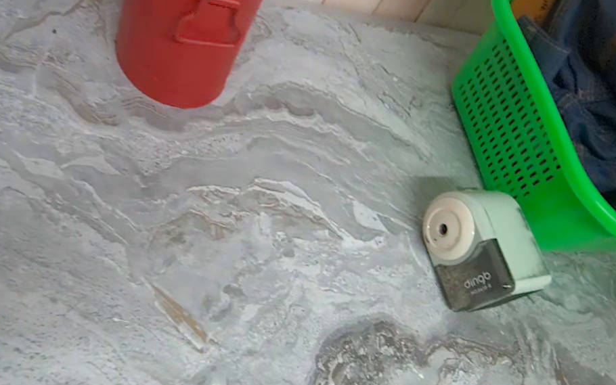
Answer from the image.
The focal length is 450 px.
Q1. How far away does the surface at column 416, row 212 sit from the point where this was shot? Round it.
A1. 0.42 m.

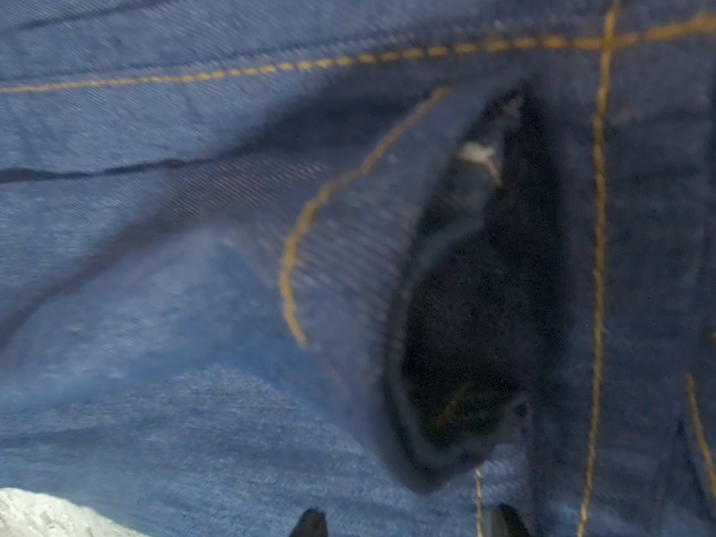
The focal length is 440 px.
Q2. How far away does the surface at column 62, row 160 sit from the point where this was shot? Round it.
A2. 0.15 m.

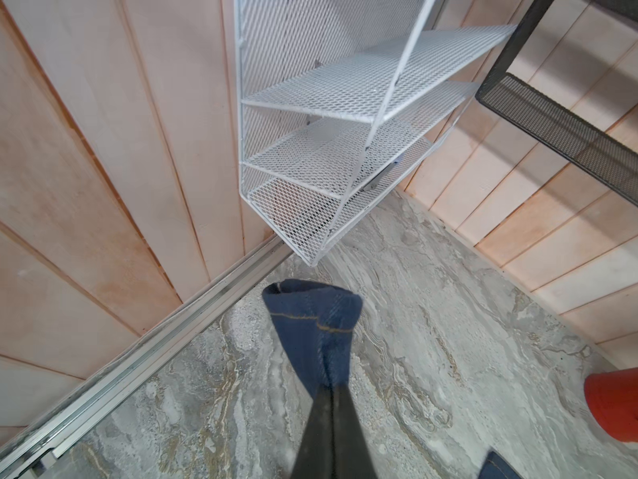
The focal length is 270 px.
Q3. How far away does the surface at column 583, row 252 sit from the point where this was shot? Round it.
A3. 0.42 m.

